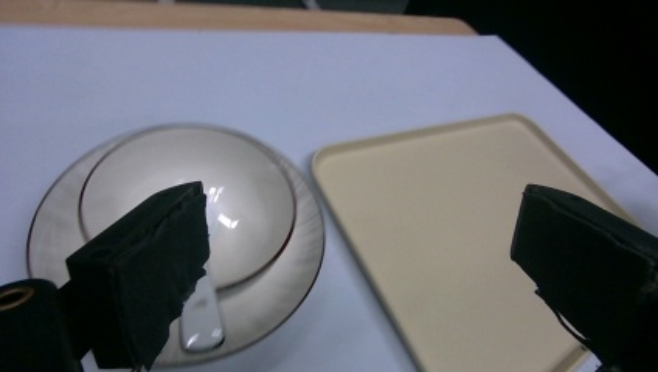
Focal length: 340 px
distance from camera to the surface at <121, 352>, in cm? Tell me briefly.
From the lens, the surface at <121, 352> is about 6.2cm away.
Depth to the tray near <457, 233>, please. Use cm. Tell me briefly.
The depth of the tray near <457, 233> is 33.2cm.
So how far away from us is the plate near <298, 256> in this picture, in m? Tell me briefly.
The estimated depth of the plate near <298, 256> from the camera is 0.243m.
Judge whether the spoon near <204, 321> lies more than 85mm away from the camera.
yes
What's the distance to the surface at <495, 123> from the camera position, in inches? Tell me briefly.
The camera is separated from the surface at <495, 123> by 18.8in.
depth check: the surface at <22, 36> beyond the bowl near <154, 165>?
yes
